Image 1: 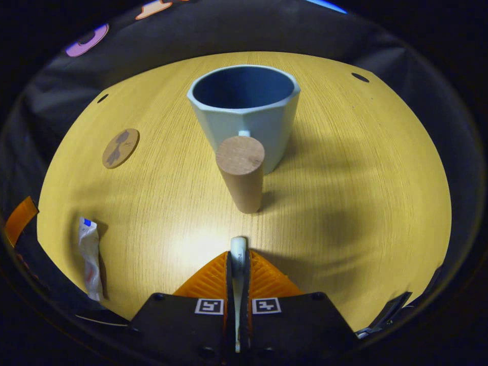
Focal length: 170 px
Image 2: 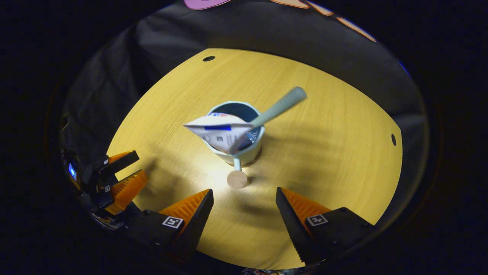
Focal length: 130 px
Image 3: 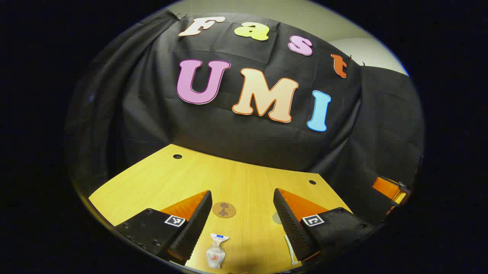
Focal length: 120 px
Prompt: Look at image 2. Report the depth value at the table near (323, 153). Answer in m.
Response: around 0.219 m

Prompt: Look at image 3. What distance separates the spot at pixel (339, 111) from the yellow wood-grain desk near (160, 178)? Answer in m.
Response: around 1.142 m

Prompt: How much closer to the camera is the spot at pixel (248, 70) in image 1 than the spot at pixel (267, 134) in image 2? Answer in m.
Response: 0.134 m

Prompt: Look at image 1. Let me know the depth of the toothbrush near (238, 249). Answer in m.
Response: around 0.135 m

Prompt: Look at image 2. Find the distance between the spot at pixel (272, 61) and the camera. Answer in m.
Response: around 0.350 m

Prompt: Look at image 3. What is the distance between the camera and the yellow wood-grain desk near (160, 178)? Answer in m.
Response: around 0.396 m

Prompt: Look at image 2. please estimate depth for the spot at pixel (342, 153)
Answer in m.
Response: around 0.212 m

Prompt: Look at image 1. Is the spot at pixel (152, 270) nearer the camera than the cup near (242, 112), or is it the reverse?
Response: the cup near (242, 112)

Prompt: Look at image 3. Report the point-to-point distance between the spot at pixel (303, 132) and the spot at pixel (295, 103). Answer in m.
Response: around 0.211 m

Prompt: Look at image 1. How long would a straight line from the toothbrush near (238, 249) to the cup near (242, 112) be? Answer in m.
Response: around 0.123 m

